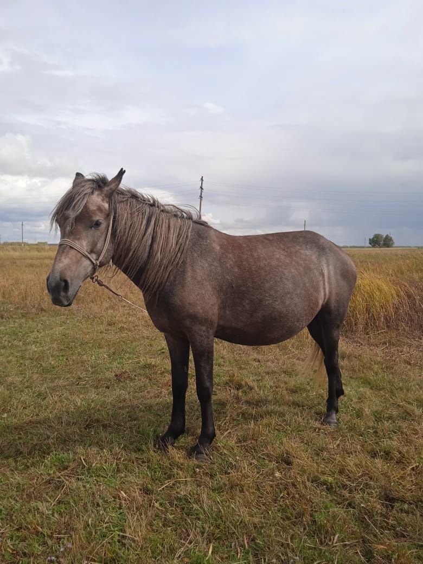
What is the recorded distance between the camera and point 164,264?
10.0 feet

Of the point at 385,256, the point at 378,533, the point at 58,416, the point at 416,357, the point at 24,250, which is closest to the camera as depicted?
the point at 378,533

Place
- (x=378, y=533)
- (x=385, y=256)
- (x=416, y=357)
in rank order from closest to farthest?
1. (x=378, y=533)
2. (x=416, y=357)
3. (x=385, y=256)

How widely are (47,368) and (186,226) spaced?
3.71 meters

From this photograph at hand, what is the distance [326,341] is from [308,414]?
0.87 m

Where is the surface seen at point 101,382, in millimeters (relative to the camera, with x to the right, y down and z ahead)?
(-1592, 1450, 4973)

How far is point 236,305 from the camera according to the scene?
331 centimetres

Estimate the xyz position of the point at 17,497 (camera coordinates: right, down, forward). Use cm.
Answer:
(-147, 163, 259)

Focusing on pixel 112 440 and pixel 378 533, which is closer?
pixel 378 533

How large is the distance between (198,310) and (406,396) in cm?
309

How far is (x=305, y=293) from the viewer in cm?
356

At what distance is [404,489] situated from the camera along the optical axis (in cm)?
265

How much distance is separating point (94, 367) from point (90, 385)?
0.66 metres

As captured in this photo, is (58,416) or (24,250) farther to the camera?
(24,250)

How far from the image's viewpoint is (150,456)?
3.10 metres

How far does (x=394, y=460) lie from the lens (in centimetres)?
306

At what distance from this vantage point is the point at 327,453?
124 inches

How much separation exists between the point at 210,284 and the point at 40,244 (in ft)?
166

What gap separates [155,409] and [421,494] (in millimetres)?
2744

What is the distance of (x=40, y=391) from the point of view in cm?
458

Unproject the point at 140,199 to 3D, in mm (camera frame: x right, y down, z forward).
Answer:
(-667, -774, 3234)

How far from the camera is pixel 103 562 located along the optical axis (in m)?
2.07
